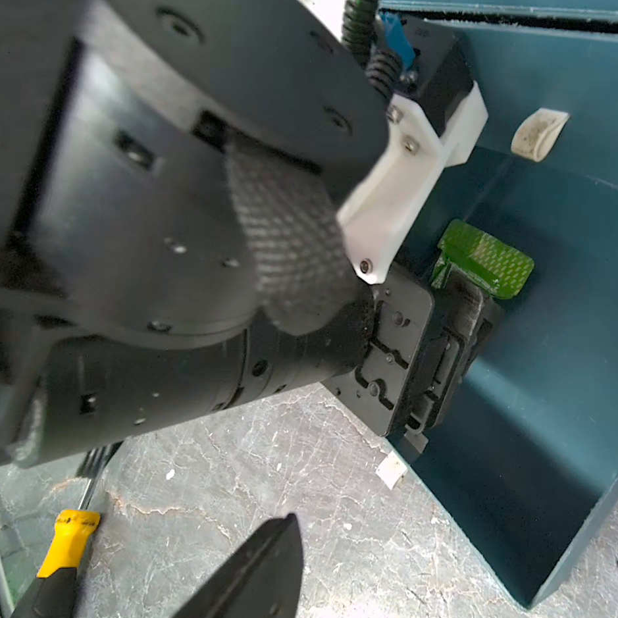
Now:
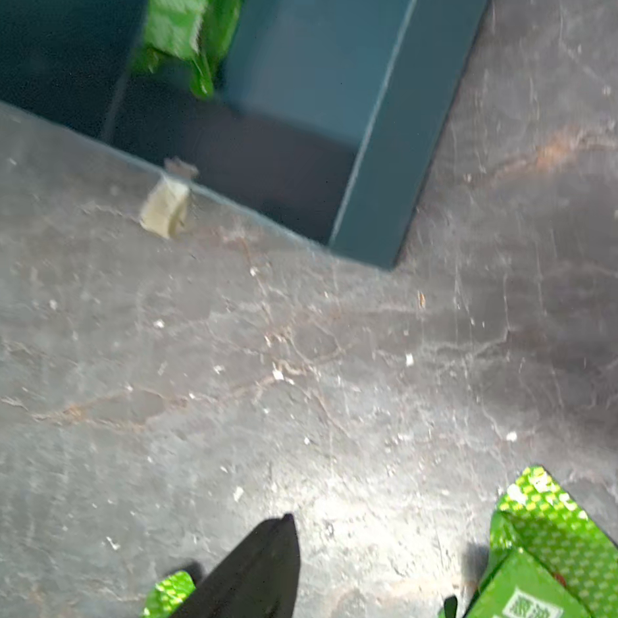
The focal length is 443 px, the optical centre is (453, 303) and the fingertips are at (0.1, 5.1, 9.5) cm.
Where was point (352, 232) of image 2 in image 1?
[542, 587]
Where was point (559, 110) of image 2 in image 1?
out of view
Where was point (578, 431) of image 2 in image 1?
out of view
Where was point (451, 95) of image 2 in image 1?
out of view
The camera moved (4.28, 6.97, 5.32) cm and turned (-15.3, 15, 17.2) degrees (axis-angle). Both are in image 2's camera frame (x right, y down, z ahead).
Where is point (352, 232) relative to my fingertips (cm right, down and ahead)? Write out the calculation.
Match in image 1: (542, 587)
Lens distortion: small, but non-square pixels can throw off triangulation
Depth ≈ 15.2 cm
Right of the camera = (x - centre x) * depth / focal length = (352 - 453) * 15.2 / 443 = -3.5 cm
Down from the camera = (y - centre y) * depth / focal length = (232 - 303) * 15.2 / 443 = -2.4 cm
Offset = (right, down, depth) - fingertips = (-3.5, -2.4, 15.2) - (0.1, 5.1, 9.5) = (-3.6, -7.5, 5.7) cm
Between the fingers? no
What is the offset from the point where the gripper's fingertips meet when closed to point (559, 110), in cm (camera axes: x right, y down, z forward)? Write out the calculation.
Match in image 1: out of view, so can't triangulate
Depth ≈ 18.9 cm
Right of the camera ≈ 4.5 cm
Down from the camera ≈ -7.7 cm
Offset = (right, down, depth) - fingertips = (4.5, -7.7, 18.9) - (0.1, 5.1, 9.5) = (4.4, -12.8, 9.4) cm
Between the fingers? no
